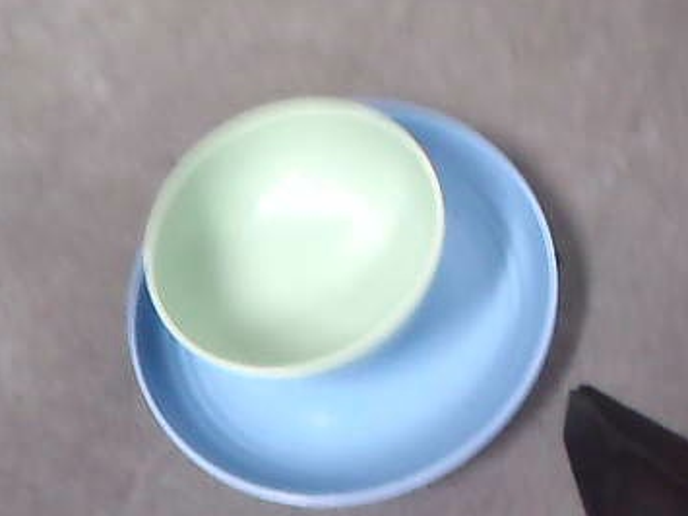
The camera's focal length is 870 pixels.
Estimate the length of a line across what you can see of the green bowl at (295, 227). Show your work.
Physical size ~ 13.3 cm
Edges: (146, 237), (440, 237)
Apparent size = 440 - 146 = 294 px
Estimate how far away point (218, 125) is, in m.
0.497
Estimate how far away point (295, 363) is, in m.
0.384
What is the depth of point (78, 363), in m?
0.452
